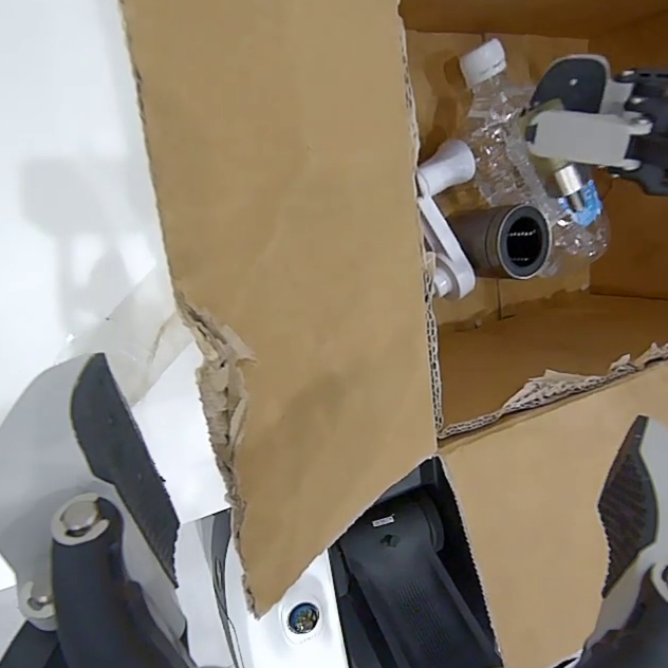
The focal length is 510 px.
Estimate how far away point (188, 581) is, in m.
1.073
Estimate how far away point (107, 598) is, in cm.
7.2
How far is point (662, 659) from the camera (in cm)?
6.8
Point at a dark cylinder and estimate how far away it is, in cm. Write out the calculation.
Location: (505, 240)
Edges: (462, 250), (551, 236)
Apparent size = √((551 − 462)² + (250 − 236)²) = 90 px
Actual size ≈ 5.7 cm
Depth = focal length × actual size / apparent size = 510 × 5.7 / 90 = 32.3 cm
